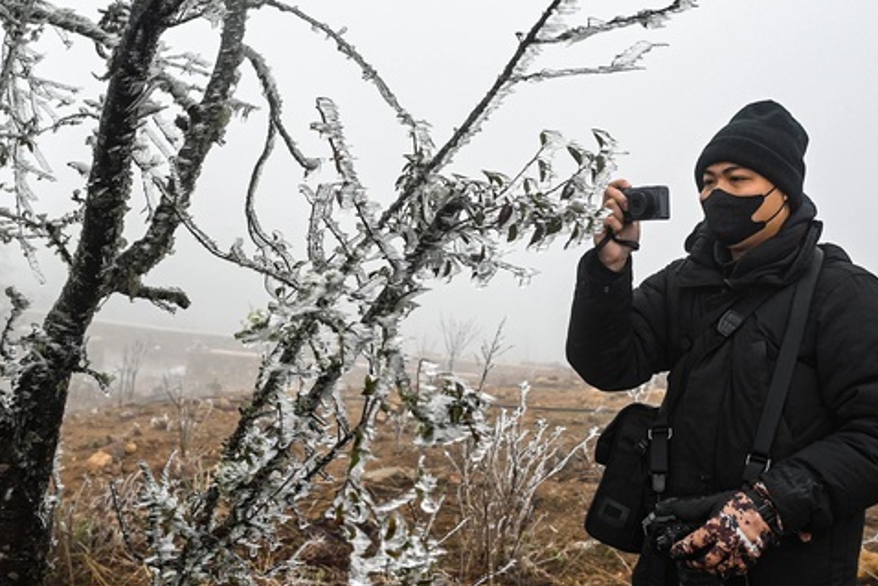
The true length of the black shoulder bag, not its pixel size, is 0.78 meters.
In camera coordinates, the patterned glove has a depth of 1.33 meters.
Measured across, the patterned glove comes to 0.12 meters.
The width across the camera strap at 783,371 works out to 0.04 meters.
